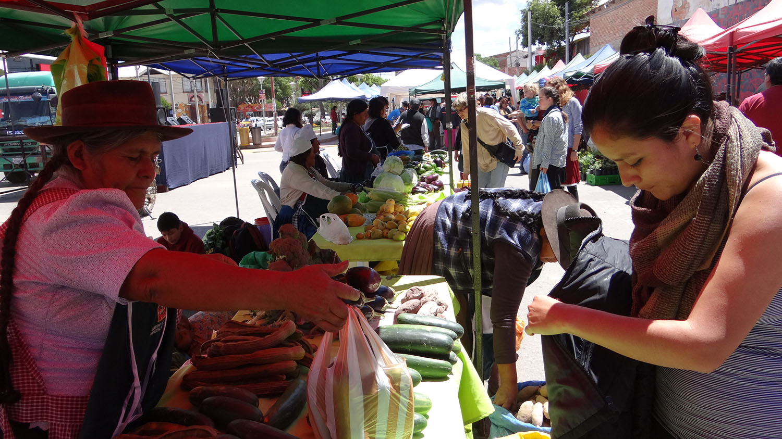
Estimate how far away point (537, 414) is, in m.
2.84
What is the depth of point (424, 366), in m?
2.02
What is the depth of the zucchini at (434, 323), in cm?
235.4
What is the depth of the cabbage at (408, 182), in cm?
595.7
